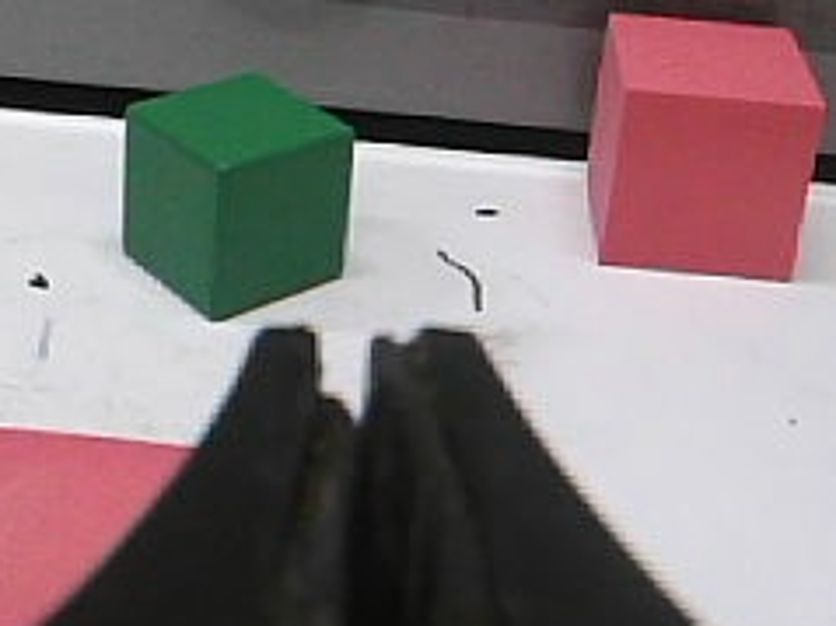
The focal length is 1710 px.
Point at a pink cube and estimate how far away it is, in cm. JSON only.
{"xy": [711, 106], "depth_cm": 50.4}
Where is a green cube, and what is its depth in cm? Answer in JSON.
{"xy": [236, 166], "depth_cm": 46.3}
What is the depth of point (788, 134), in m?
0.506
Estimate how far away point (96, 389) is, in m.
0.447
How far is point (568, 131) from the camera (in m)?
0.593
